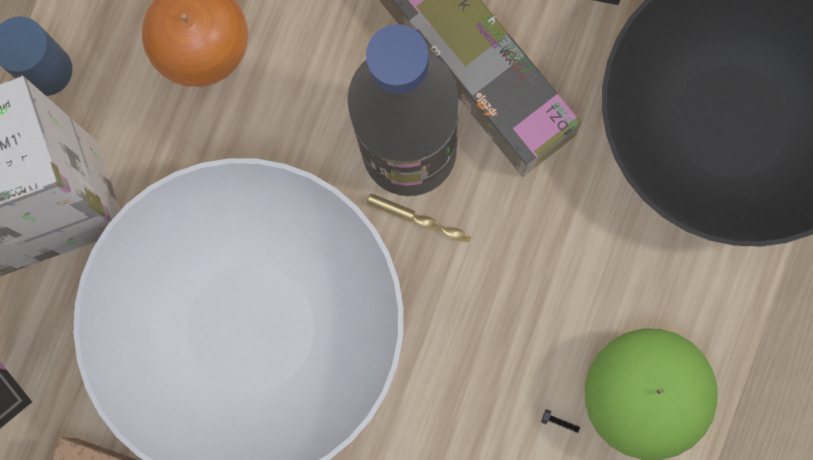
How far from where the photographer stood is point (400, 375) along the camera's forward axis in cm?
93.5

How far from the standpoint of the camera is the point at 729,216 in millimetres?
923

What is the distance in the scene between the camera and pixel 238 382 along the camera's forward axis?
0.93 m

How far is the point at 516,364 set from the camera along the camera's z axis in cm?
93.4

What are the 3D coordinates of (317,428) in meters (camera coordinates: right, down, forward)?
(-0.053, 0.119, 0.906)

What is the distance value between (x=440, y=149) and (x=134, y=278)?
0.705ft

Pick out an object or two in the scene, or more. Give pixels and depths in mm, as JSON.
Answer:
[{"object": "bowl", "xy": [717, 116], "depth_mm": 949}, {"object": "bottle", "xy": [405, 112], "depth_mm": 778}]

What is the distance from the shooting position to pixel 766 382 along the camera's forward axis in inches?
65.69

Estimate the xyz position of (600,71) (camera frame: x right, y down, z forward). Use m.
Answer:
(0.123, -0.100, 0.959)

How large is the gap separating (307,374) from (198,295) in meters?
0.08

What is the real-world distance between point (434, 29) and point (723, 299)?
0.24 metres

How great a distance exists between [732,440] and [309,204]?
88.6 cm

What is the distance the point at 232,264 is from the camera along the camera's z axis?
3.094 ft

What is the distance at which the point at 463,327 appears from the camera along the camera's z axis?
3.077ft

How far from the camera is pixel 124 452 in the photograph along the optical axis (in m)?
0.93

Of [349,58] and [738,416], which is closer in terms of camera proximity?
[349,58]

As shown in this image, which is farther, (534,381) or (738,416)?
(738,416)

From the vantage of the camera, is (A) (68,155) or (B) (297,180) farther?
(B) (297,180)
